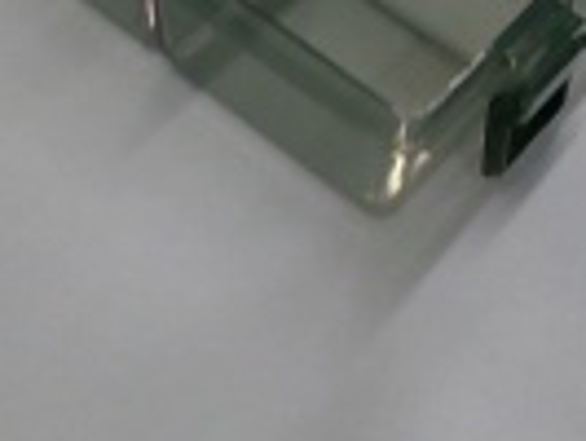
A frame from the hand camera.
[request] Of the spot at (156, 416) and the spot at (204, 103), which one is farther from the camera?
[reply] spot at (204, 103)
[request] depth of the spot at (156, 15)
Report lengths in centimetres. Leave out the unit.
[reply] 20.3
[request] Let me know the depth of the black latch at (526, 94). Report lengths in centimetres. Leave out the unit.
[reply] 18.7
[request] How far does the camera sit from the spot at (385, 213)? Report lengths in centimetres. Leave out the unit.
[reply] 20.6
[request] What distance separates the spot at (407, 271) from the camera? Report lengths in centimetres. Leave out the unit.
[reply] 20.0
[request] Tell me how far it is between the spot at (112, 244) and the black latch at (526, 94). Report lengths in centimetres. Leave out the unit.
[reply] 8.9
